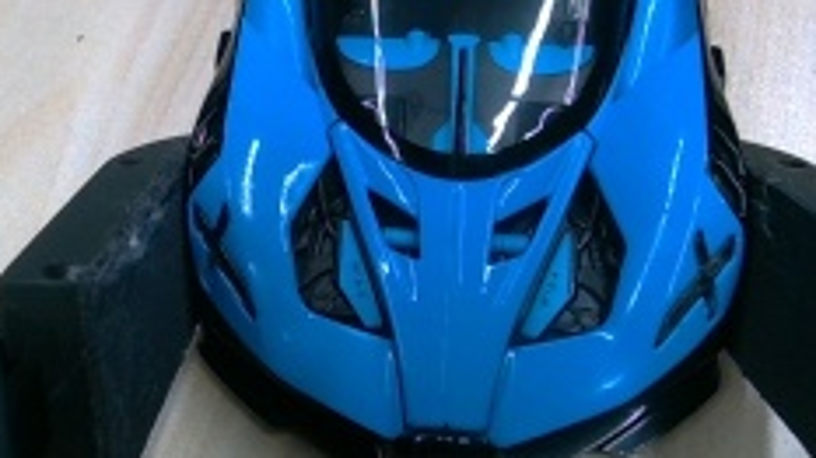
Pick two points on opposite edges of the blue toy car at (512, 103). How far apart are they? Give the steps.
True size ≈ 5.8 cm
Edge pixels: (208, 103), (723, 103)
Apparent size = 723 − 208 = 515 px
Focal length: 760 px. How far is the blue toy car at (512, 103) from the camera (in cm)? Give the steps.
Depth = focal length × true size ÷ apparent size = 760 × 5.8 ÷ 515 = 8.6 cm
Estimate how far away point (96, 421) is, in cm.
6.6
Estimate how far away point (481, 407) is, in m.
0.07
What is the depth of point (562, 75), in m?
0.08
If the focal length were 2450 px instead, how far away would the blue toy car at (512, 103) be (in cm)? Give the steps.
Depth = focal length × true size ÷ apparent size = 2450 × 5.8 ÷ 515 = 27.6 cm
